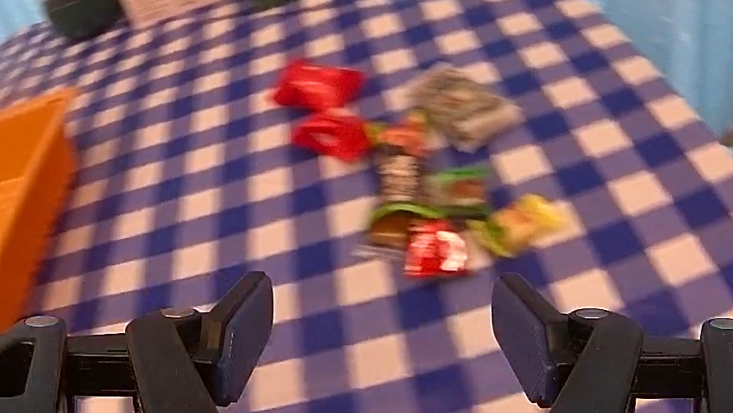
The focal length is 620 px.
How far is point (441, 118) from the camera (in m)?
0.420
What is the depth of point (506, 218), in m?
0.342
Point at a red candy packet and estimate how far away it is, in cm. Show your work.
Pixel: (308, 86)
Edge pixels: (280, 79), (357, 95)
Apparent span = sqrt((357 - 280)^2 + (95 - 79)^2) = 79 px
True span ≈ 6.2 cm
Depth = focal length * true span / apparent span = 620 * 6.2 / 79 = 48.7 cm
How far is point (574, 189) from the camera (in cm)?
35.7
